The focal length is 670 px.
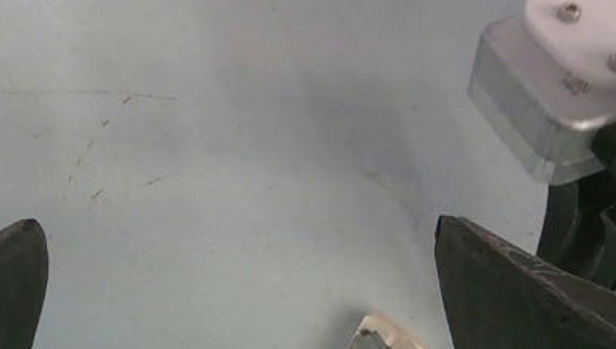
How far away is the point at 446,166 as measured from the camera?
0.398m

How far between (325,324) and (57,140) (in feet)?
0.481

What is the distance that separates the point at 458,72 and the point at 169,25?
19.9cm

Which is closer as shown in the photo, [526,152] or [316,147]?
[526,152]

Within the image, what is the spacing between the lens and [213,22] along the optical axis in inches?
15.04

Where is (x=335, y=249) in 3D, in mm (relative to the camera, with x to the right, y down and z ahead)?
(12, 36, 329)

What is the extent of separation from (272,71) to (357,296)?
13.8 cm

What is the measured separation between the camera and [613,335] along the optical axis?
8.6 centimetres

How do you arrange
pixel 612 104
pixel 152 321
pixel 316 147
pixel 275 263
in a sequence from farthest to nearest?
pixel 316 147
pixel 275 263
pixel 152 321
pixel 612 104

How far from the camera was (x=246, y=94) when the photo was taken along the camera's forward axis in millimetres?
361

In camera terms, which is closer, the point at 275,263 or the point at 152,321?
the point at 152,321

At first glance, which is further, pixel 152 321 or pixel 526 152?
pixel 152 321

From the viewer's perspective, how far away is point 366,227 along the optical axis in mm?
345

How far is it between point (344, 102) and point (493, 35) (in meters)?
0.217

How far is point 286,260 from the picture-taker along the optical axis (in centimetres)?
31.3

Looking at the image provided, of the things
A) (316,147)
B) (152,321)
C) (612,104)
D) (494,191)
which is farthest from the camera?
(494,191)

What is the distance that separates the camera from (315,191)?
13.56 inches

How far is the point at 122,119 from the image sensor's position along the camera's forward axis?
1.041ft

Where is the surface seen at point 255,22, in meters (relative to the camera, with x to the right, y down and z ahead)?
(-0.032, -0.091, 0.398)

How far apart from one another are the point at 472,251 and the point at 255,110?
0.787ft

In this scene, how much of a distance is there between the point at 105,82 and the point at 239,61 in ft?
0.267

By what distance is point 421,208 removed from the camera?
0.369m

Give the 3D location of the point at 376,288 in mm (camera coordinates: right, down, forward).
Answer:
(31, 54, 326)
